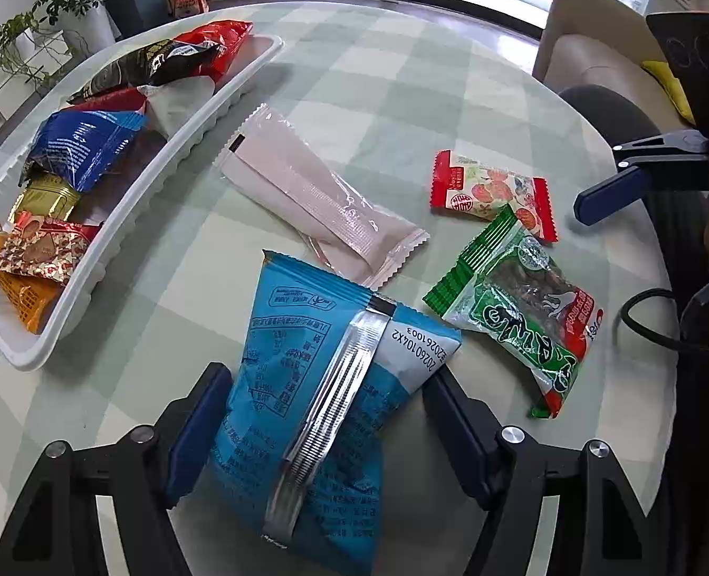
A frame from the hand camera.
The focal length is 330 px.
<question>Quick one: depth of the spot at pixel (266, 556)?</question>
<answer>90 mm</answer>
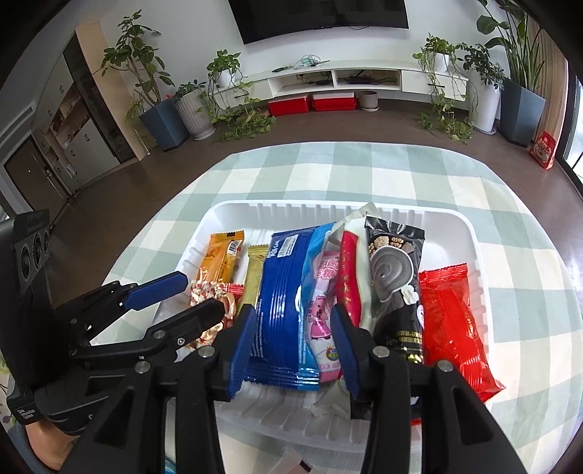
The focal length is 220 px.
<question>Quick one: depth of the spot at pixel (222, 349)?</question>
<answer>77 mm</answer>
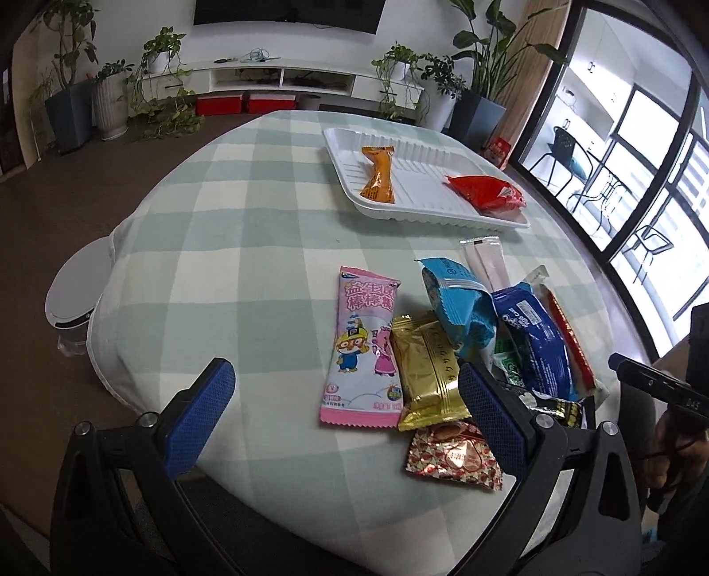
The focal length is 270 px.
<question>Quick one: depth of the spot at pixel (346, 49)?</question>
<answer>1520 mm</answer>
